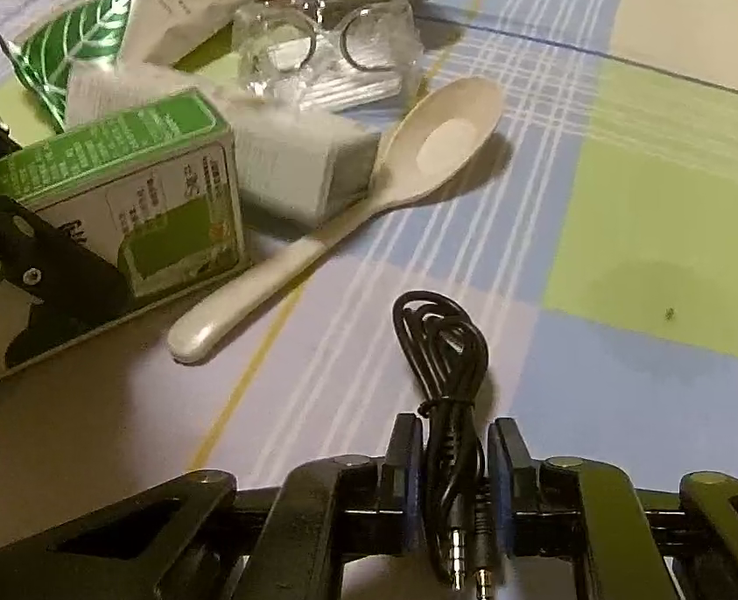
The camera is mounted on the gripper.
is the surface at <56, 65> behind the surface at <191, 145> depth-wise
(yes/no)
yes
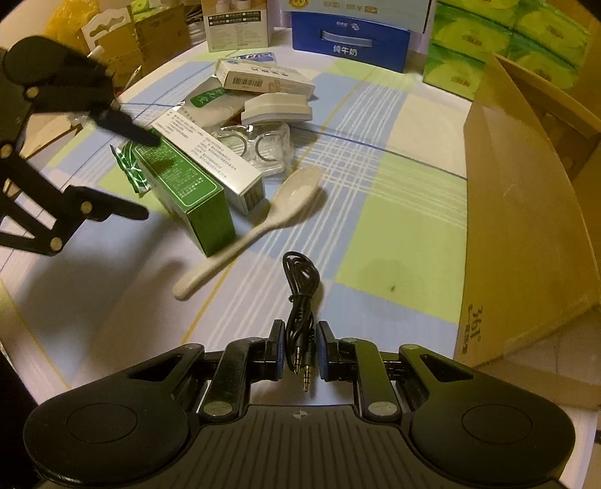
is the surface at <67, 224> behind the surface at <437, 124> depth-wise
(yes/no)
no
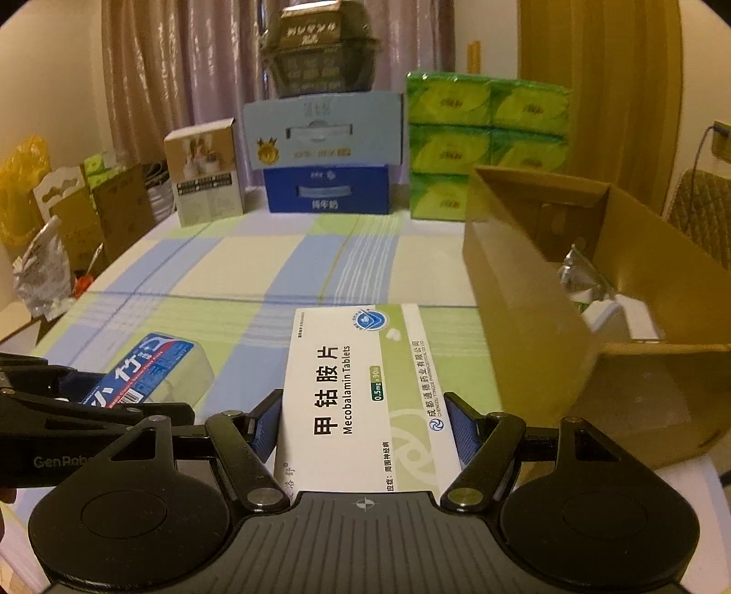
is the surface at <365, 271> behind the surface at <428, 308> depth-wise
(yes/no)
yes
